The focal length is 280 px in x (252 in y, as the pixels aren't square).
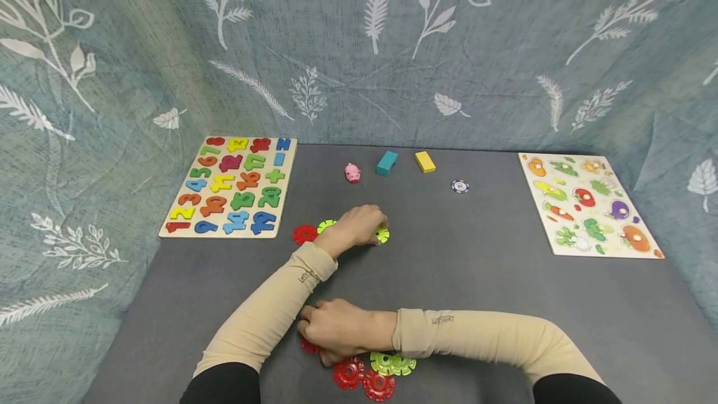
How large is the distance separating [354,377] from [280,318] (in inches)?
6.61

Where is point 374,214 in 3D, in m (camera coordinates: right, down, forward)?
(0.006, 0.025, 0.489)

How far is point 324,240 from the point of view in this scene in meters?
0.41

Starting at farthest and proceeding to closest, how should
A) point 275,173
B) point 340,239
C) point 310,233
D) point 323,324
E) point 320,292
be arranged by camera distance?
point 275,173 > point 310,233 > point 320,292 > point 340,239 > point 323,324

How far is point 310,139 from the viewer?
0.68 m

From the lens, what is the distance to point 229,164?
625 mm

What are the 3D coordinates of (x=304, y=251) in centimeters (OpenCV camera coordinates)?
(-9.5, 7.9, 39.4)

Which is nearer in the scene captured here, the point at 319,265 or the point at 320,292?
the point at 319,265

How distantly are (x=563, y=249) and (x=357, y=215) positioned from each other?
424 millimetres

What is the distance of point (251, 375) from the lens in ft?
1.04

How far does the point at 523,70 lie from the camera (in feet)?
1.75

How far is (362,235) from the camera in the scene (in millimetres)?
449

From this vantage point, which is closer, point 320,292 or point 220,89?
point 320,292

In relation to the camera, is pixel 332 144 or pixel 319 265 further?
pixel 332 144

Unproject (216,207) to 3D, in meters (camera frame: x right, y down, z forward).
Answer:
(-0.312, 0.014, 0.560)

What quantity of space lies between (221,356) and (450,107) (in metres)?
0.62

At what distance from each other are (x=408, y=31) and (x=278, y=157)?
1.270 feet

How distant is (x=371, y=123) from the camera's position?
25.43 inches

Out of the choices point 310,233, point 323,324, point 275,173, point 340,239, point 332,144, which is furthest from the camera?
point 332,144

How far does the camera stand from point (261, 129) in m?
0.66

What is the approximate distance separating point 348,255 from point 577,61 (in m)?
0.59

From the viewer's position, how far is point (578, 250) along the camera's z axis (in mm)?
554

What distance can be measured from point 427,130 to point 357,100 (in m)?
0.18
